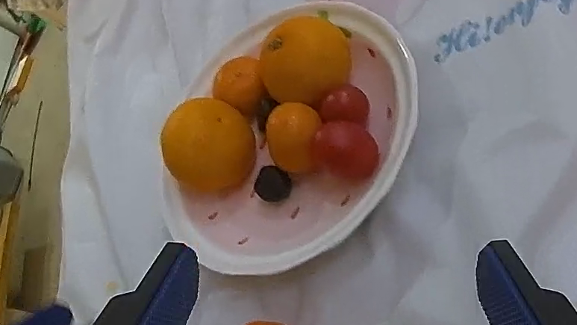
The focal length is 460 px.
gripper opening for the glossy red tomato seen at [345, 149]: 4 cm
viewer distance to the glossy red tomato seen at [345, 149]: 25 cm
